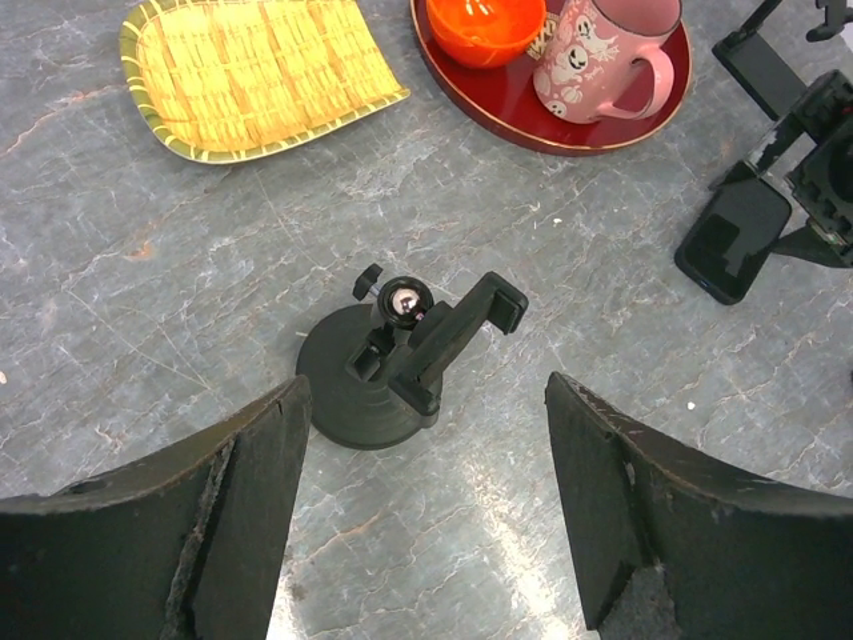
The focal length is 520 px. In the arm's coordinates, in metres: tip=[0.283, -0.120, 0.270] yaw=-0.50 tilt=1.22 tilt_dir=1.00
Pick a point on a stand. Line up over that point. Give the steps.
Stand: pixel (375, 360)
Where the gripper would land: (370, 460)
Error right in the image ≈ -0.008 m
Error up in the image ≈ 0.037 m
Image right, in the arm's axes = (cos(yaw), sin(yaw)) = (cos(-0.50), sin(-0.50)) = (0.878, -0.479)
Image up, in the arm's axes = (-sin(yaw), cos(yaw)) = (0.479, 0.878)
Move = error right × image right + error up × image up = -0.008 × (0.878, -0.479) + 0.037 × (0.479, 0.878) = (0.011, 0.036) m
New position = tip + move = (0.283, -0.120) + (0.011, 0.036) = (0.294, -0.084) m
Length of the move = √(0.011² + 0.036²) = 0.038 m
Lined up before moving (within 0.02 m)? 0.038 ≥ 0.02, so no
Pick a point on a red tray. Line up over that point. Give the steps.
Red tray: pixel (499, 96)
Where the gripper would land: (370, 460)
Error right in the image ≈ 0.111 m
Error up in the image ≈ 0.341 m
Image right, in the arm's axes = (cos(yaw), sin(yaw)) = (cos(-0.50), sin(-0.50)) = (0.878, -0.479)
Image up, in the arm's axes = (-sin(yaw), cos(yaw)) = (0.479, 0.878)
Move = error right × image right + error up × image up = 0.111 × (0.878, -0.479) + 0.341 × (0.479, 0.878) = (0.261, 0.246) m
New position = tip + move = (0.283, -0.120) + (0.261, 0.246) = (0.544, 0.126) m
Length of the move = √(0.261² + 0.246²) = 0.359 m
Lined up before moving (within 0.02 m)? 0.359 ≥ 0.02, so no
